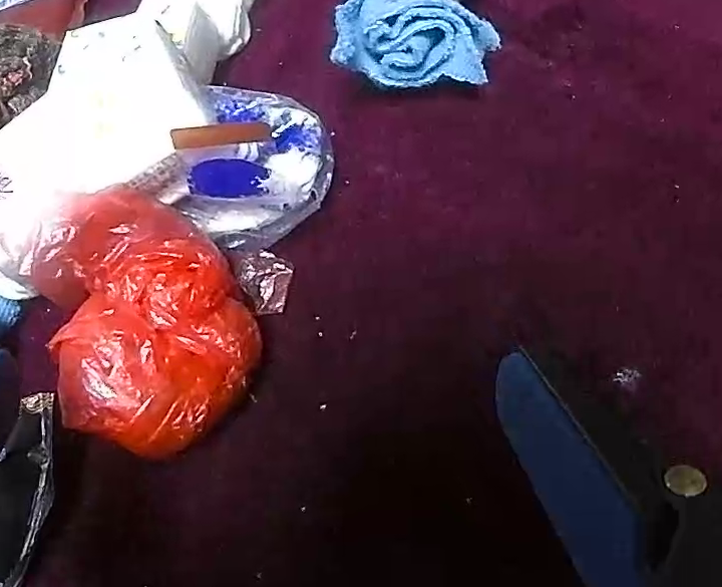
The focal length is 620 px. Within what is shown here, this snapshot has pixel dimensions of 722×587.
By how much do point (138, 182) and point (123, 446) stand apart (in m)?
0.068

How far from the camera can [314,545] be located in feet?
0.441

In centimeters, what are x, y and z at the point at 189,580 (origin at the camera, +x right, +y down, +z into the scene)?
(-3.8, 7.1, 13.5)

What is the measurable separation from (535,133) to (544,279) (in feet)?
0.169

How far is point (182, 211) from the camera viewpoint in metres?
0.163

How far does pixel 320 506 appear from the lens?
5.48 inches

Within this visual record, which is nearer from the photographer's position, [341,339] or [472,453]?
[472,453]

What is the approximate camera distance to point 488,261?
0.163m

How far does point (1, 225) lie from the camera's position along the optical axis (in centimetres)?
15.5

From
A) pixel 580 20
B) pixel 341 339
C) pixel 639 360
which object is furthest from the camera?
pixel 580 20

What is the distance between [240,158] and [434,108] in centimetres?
7.7

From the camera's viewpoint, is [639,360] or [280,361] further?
[280,361]

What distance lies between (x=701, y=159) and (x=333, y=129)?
0.122m

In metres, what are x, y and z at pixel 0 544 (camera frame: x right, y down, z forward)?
(-0.089, 0.071, 0.133)

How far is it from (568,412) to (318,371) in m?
0.080

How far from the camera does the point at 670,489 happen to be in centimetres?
7.6

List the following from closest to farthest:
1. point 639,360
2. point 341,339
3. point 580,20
1. point 639,360
2. point 341,339
3. point 580,20

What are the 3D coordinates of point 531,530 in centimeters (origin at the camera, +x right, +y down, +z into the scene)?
(3.8, 5.2, 12.4)

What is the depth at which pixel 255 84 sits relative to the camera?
23.3 cm

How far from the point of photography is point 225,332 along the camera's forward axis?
147mm

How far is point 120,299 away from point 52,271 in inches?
1.01

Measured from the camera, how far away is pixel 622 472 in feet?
0.259
